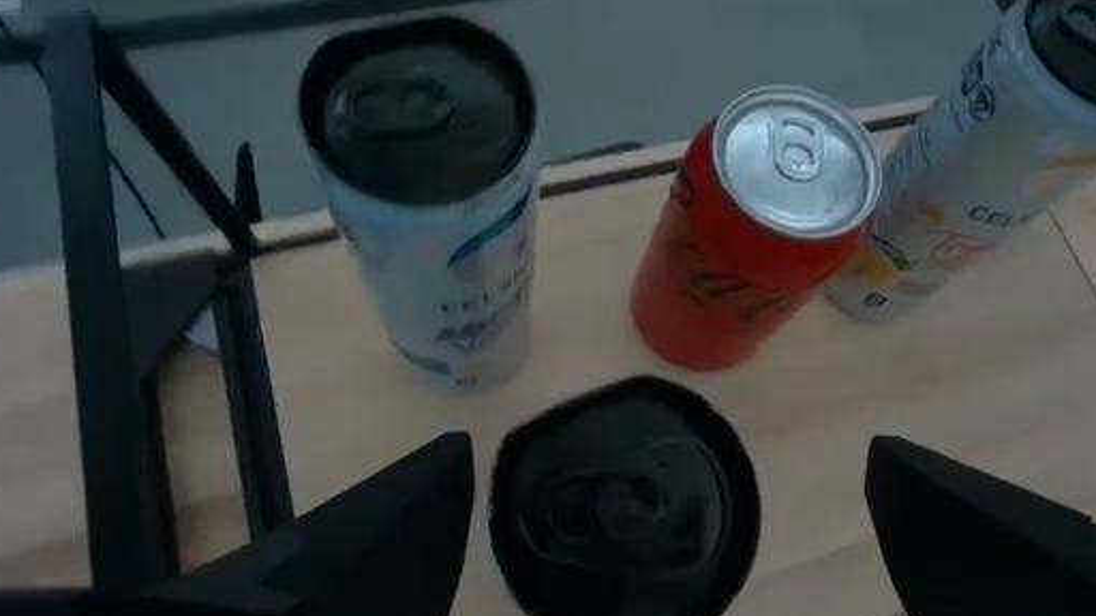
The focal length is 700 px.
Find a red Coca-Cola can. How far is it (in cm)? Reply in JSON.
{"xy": [769, 208], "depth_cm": 20.3}
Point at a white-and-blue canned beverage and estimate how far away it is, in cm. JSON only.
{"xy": [416, 90], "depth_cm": 16.2}
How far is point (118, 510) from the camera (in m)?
0.142
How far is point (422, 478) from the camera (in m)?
0.085
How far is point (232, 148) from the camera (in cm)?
128.7
